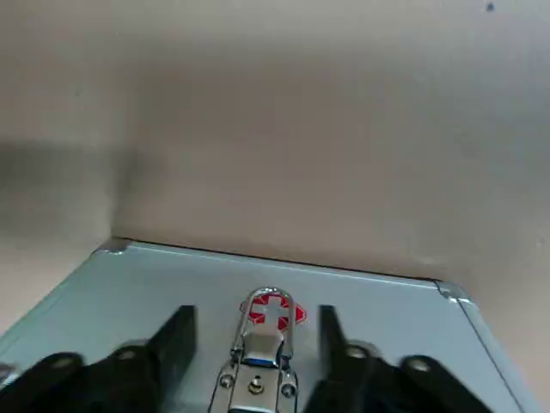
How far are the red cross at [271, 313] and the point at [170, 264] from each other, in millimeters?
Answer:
77 mm
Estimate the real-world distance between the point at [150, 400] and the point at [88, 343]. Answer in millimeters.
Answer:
92 mm
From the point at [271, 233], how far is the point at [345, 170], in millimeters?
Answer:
64 mm
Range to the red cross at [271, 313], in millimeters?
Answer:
168 mm
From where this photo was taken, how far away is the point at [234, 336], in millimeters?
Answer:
159 mm
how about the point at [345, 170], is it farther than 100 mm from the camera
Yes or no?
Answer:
yes
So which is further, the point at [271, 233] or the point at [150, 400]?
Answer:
the point at [271, 233]
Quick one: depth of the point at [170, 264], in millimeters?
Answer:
208 mm
